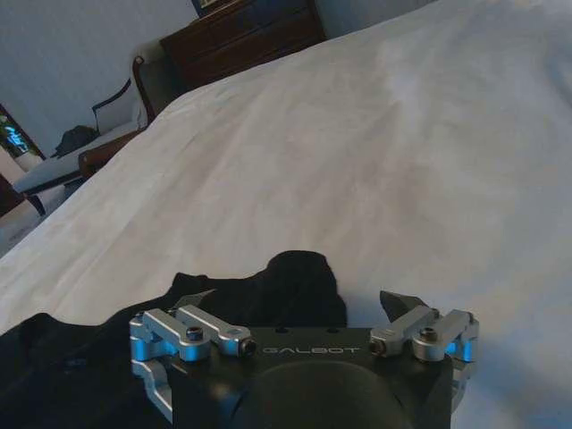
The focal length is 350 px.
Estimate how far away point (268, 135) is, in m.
0.56
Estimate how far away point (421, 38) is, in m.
0.62
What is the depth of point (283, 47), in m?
2.53
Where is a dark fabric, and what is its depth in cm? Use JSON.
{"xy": [80, 136], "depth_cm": 331.9}
